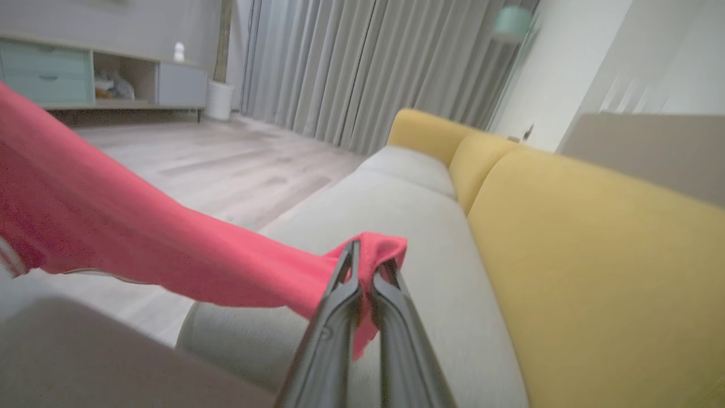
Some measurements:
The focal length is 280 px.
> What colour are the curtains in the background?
The curtains are grey.
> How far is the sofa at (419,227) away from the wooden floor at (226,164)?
60.5 inches
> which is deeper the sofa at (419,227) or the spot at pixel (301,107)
The spot at pixel (301,107)
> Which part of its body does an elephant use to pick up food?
An elephant picks up food with its trunk.
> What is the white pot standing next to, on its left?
The white pot is standing next to a low cabinet with drawers.
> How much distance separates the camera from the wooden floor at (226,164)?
72.4 inches
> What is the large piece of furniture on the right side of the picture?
A sofa
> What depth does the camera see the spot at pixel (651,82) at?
45.1 inches
